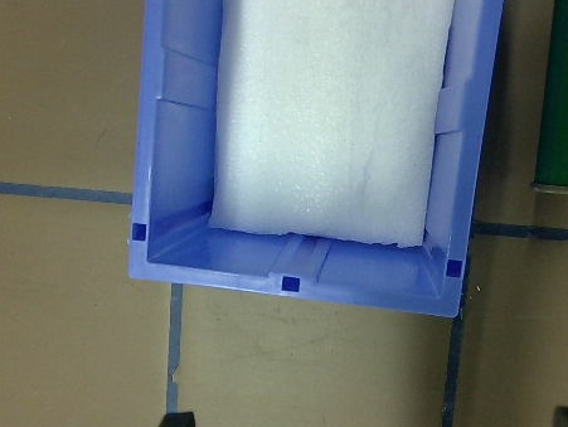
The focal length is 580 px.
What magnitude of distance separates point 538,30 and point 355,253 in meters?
0.23

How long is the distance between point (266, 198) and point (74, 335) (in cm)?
21.9

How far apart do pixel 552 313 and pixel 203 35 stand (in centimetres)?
35.0

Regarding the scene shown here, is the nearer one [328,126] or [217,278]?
[217,278]

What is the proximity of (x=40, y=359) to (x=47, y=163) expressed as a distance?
0.574 feet

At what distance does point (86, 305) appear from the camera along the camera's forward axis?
52.2 cm

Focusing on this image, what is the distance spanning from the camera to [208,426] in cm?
52.2

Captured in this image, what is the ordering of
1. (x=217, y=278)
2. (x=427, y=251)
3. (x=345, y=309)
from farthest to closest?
(x=345, y=309) > (x=427, y=251) > (x=217, y=278)

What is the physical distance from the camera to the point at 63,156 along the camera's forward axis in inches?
19.93

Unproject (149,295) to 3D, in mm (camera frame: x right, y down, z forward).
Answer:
(-116, 71, 513)

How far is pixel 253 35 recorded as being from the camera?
1.445ft

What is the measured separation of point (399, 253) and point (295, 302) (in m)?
0.11

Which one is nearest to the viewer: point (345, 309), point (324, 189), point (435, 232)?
point (435, 232)

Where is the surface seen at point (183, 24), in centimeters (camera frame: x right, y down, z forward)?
(-6.3, -11.9, 37.4)

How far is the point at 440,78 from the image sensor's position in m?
0.42

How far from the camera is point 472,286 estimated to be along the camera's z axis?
0.47 m

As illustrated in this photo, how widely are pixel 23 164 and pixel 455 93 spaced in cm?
36.3

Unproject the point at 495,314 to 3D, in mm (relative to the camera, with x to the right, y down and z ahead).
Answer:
(176, 84, 475)

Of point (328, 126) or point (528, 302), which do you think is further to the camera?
point (528, 302)

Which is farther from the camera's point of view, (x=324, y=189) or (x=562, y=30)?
(x=324, y=189)

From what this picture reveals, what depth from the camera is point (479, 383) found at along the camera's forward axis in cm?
48.4

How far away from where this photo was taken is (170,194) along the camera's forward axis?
389mm

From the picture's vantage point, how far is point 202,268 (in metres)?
0.36
